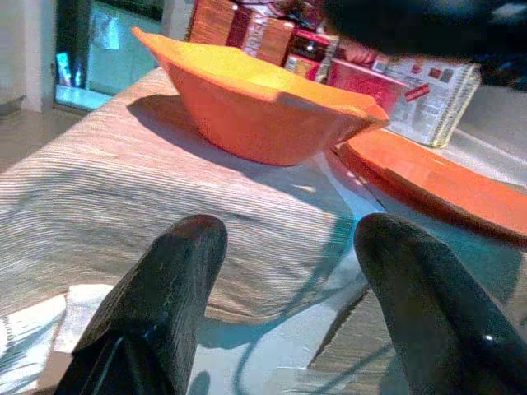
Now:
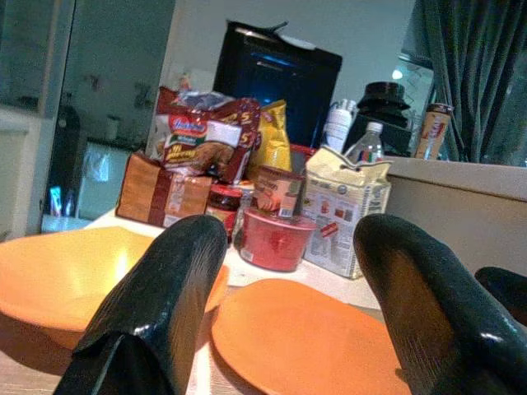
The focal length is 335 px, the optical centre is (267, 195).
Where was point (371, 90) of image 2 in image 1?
out of view
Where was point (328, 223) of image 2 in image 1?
[417, 85]
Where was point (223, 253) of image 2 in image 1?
on the gripper
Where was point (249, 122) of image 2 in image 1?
out of view
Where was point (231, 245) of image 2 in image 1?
hidden
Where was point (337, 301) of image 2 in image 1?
[444, 157]
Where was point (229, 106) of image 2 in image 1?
out of view
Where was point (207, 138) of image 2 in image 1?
out of view
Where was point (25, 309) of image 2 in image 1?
[236, 87]
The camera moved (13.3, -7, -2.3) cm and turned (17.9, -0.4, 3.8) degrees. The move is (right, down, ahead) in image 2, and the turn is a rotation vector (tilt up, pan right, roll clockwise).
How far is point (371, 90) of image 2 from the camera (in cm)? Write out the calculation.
Same point in image 1: out of view, so can't triangulate
Estimated depth ≈ 110.7 cm
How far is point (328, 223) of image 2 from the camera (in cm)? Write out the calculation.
Same point in image 1: (417, 85)
Lens distortion: small
Corrected for the turn = (417, 85) rotated by (-17.9, 0.4, -3.8) degrees = (408, 184)
Disparity in x = 408 - 328 = 80 px
Pixels from centre = 408 - 267 = 141 px
Depth = (focal length · move right - pixels from centre · move ahead) / disparity = (335 · 13.3 - 141 · (-2.3)) / 80 = (4455.5 - (-324.3)) / 80 = 4779.8 / 80 = 59.7 cm
